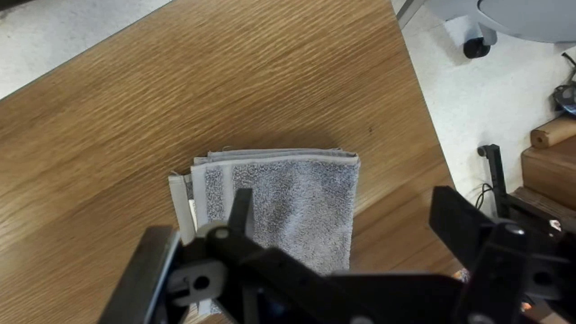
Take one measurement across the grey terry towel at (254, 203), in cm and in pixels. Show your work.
Actual span ≈ 16.3 cm
Endpoints: (194, 197), (353, 214)
Span in pixels = √((353 - 194)² + (214 - 197)²) = 160 px
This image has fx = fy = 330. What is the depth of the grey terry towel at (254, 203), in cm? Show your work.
Depth = focal length × actual span / span in pixels = 330 × 16.3 / 160 = 33.6 cm
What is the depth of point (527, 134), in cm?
140.3
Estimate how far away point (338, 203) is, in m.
0.341
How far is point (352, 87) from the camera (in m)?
0.331
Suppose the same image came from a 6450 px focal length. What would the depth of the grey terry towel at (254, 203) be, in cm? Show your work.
Depth = focal length × actual span / span in pixels = 6450 × 16.3 / 160 = 657.1 cm
